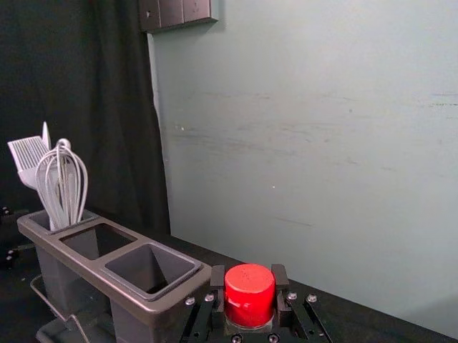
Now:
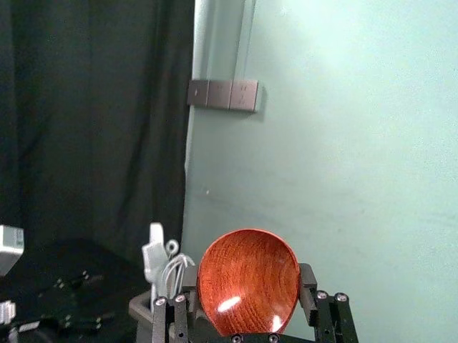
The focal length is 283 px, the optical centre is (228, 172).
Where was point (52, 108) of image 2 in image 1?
out of view
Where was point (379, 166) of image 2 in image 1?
[364, 50]
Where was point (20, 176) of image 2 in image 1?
out of view
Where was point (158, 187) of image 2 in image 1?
[128, 131]
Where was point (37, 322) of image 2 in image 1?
out of view
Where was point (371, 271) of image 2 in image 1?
[367, 181]
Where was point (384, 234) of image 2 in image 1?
[378, 134]
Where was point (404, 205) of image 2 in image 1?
[399, 92]
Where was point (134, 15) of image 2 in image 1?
out of view
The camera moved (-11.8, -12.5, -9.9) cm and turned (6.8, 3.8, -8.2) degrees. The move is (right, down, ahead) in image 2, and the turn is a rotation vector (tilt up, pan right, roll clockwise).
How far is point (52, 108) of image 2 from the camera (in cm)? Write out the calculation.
Same point in image 1: out of view, so can't triangulate
Estimated depth ≈ 73.7 cm
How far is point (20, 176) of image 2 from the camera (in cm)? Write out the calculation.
Same point in image 1: out of view, so can't triangulate
Estimated depth ≈ 72.0 cm
